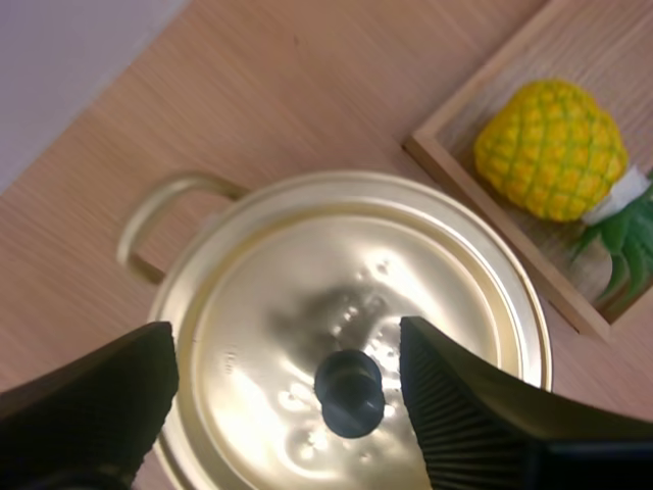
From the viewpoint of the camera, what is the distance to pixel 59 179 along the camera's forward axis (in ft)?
0.763

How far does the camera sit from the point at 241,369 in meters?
0.169

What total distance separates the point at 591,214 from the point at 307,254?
0.465 feet

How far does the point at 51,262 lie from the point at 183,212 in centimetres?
8.5

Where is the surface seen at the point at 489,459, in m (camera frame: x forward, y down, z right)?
(0.063, 0.035, 0.025)

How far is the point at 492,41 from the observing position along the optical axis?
0.236 meters

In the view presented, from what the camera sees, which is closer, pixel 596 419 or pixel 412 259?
pixel 596 419

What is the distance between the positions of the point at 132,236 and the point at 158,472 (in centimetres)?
17.4

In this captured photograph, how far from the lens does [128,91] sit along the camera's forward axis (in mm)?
231

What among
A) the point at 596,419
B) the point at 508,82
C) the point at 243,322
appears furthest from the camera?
the point at 508,82

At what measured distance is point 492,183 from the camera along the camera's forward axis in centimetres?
20.3

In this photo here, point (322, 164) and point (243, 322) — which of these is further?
point (322, 164)

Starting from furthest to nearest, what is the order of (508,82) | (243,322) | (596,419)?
(508,82) → (243,322) → (596,419)

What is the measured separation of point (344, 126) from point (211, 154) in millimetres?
80

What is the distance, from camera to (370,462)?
0.169 m

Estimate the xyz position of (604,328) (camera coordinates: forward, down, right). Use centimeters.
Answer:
(22.2, 4.8, 15.3)

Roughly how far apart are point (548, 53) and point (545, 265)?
12.4cm

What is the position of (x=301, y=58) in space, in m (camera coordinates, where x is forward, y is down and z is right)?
(0.234, -0.110, -0.019)

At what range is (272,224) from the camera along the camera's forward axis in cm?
16.4

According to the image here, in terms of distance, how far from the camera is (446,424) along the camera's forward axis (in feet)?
0.272

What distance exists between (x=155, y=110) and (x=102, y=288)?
110mm

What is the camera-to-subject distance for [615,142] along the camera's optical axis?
0.583ft

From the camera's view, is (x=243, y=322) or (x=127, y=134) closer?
(x=243, y=322)
